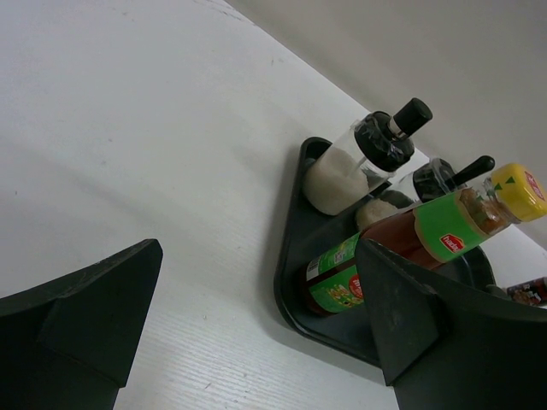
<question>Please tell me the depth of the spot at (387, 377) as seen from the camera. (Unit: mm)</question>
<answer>112</answer>
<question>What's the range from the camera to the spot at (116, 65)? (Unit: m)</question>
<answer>0.32</answer>
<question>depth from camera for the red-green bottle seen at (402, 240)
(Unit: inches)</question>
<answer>9</answer>
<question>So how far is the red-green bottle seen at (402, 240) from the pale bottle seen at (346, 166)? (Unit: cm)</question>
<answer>12</answer>
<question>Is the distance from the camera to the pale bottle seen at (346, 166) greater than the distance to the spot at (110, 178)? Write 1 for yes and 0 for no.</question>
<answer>1</answer>
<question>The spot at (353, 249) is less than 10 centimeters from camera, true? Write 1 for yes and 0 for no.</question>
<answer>0</answer>
